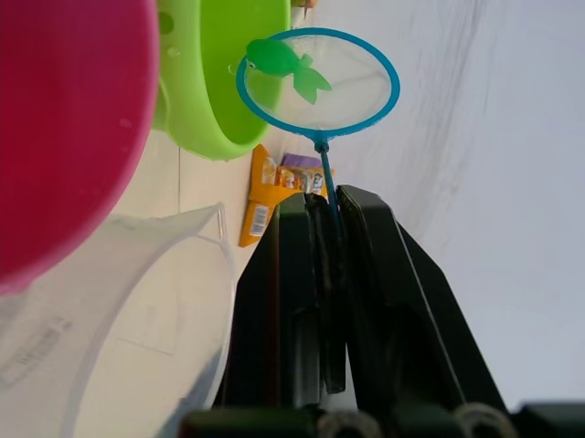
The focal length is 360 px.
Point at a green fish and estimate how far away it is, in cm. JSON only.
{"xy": [272, 57], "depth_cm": 16.7}
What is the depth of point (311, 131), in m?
0.153
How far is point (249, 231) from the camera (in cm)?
40.1
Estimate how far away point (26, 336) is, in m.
0.143
